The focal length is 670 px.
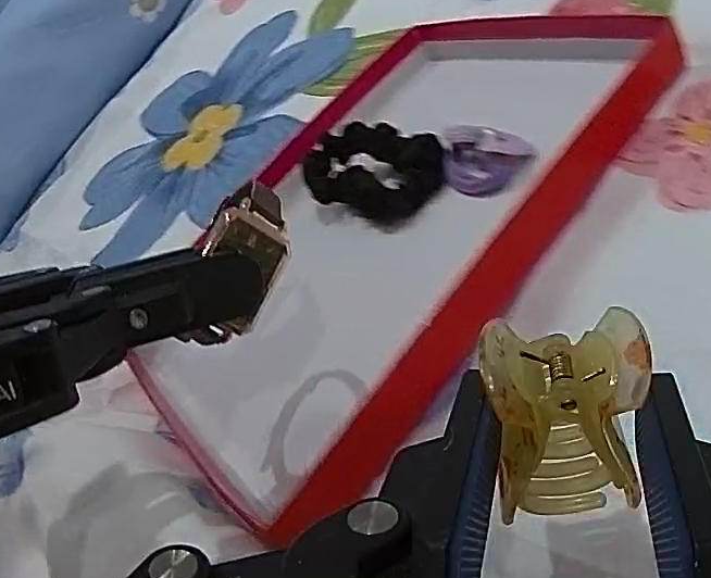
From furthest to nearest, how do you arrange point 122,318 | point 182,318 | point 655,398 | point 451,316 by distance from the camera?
point 451,316
point 182,318
point 122,318
point 655,398

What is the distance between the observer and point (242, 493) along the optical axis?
10.94 inches

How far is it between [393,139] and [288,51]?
23.3 centimetres

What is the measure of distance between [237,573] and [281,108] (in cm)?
44.1

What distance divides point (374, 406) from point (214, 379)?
139 mm

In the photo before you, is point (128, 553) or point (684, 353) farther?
point (128, 553)

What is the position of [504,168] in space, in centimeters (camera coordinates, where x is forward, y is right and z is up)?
(30.7, 7.0, 5.7)

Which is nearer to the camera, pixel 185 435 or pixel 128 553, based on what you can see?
pixel 128 553

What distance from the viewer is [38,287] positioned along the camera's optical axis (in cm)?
20.2

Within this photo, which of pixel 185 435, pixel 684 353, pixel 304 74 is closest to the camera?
pixel 684 353

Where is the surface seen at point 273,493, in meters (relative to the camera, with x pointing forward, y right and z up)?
(0.271, -0.038, -0.084)

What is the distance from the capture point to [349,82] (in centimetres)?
42.9

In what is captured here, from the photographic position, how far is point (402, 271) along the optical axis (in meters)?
0.310

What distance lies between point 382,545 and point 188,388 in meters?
0.287

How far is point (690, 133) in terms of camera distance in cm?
25.7

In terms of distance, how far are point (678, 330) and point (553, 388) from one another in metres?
0.117

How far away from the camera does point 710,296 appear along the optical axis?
206 mm

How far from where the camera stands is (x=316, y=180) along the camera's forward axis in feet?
1.223

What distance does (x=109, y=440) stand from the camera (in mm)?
313

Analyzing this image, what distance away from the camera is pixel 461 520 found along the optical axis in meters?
0.086

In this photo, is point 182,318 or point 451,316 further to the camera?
point 451,316

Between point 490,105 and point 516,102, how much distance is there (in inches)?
0.68

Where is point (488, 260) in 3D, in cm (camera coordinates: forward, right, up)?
(24.4, 4.9, 1.1)
